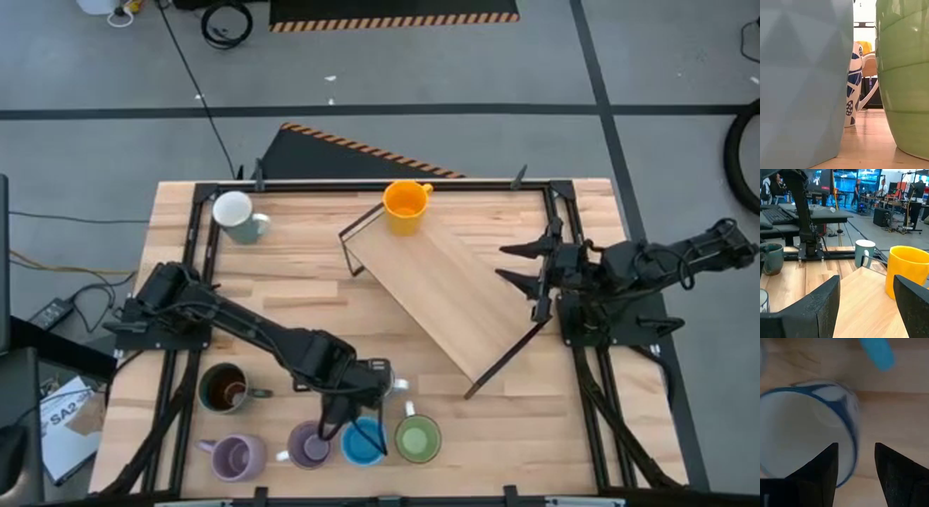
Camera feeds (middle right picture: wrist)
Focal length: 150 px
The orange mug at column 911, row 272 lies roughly 8 inches from the fingertips.
